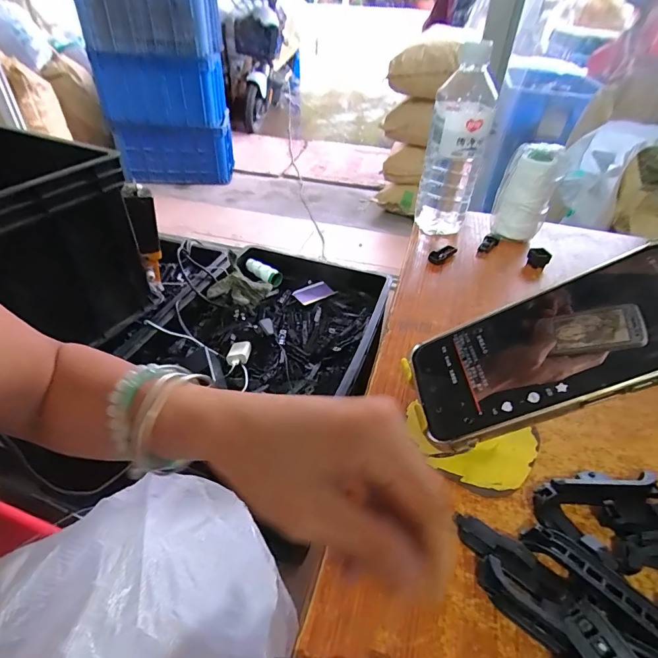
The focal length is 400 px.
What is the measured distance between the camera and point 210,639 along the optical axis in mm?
333

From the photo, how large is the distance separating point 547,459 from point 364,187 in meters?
2.109

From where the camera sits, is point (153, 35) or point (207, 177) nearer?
point (153, 35)

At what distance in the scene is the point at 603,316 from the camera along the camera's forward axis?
0.746ft

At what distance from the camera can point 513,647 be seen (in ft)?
0.664

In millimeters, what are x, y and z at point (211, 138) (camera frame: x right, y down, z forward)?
(-609, -988, 2082)

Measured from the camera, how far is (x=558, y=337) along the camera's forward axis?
9.16 inches

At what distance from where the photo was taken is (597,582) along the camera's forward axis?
0.213m

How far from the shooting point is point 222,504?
1.010ft

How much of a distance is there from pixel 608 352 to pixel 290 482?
0.180 meters

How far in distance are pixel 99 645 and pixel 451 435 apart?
0.978 ft

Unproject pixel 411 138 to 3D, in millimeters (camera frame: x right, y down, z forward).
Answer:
(408, -941, 1984)

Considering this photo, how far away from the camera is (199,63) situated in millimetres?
1889

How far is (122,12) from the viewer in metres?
1.784

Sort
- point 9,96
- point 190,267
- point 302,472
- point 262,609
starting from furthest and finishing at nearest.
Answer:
point 9,96 > point 190,267 > point 262,609 > point 302,472

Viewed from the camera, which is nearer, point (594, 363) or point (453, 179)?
point (594, 363)

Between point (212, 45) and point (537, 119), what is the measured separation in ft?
4.947

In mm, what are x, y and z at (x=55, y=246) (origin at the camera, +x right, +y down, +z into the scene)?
(-469, -140, 688)

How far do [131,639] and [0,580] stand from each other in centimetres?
13.6

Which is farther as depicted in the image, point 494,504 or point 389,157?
point 389,157

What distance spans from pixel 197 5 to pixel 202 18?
0.049 meters

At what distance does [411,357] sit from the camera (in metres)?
0.283

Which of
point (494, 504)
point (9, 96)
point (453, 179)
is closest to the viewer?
point (494, 504)
